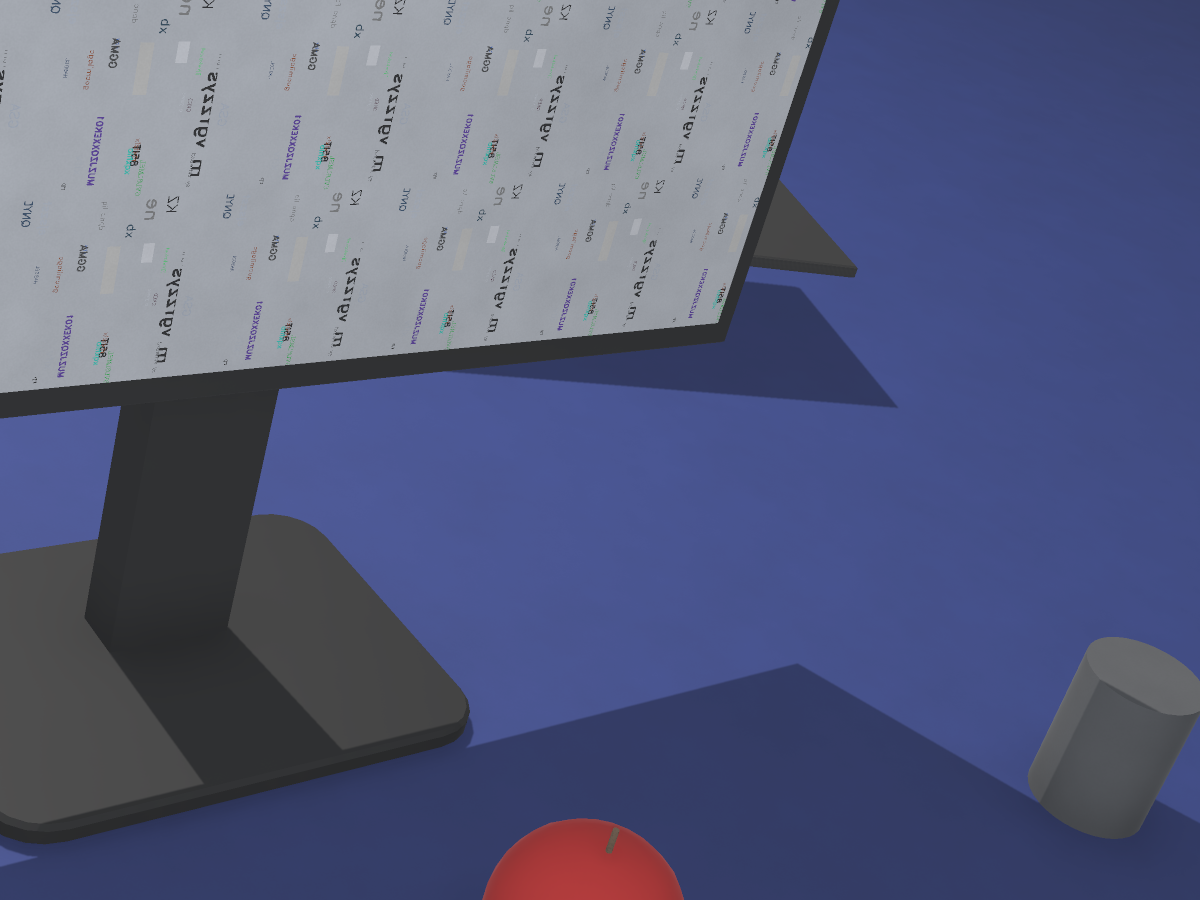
farther item, pixel (245, 768) vs pixel (665, 352) = pixel (665, 352)
how much farther pixel (870, 543) is than the cylinder at (1115, 737) = 20.6cm
the cylinder at (1115, 737) distance from pixel (1020, 701) = 10.9cm
nearer of pixel (676, 893) and pixel (550, 606) = pixel (676, 893)
